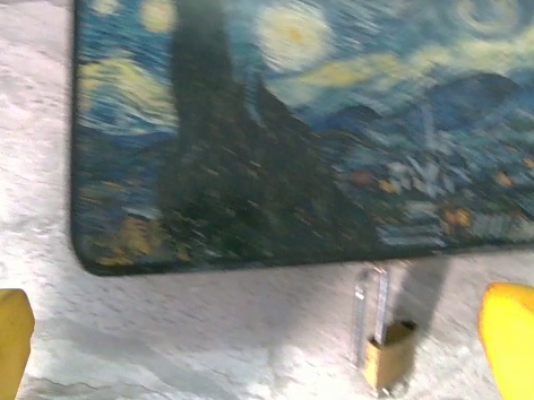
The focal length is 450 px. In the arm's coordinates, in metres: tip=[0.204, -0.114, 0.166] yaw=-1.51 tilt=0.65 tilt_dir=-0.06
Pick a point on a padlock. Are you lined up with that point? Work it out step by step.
Padlock: pixel (382, 354)
Where the gripper would land if it went straight down: (234, 279)
Gap right in the picture ≈ 0.078 m
Gap up in the picture ≈ -0.044 m
Picture right, in the arm's axes = (cos(yaw), sin(yaw)) = (cos(-1.51), sin(-1.51)) = (0.061, -0.998)
Picture up, in the arm's axes = (-sin(yaw), cos(yaw)) = (0.998, 0.061)
Move = gap right × picture right + gap up × picture up = 0.078 × (0.061, -0.998) + (-0.044) × (0.998, 0.061) = (-0.039, -0.081) m
New position = tip + move = (0.204, -0.114) + (-0.039, -0.081) = (0.165, -0.195) m
Distance to move = √((-0.039)² + (-0.081)²) = 0.090 m
Lined up (within 0.02 m)? 0.090 ≥ 0.02, so no
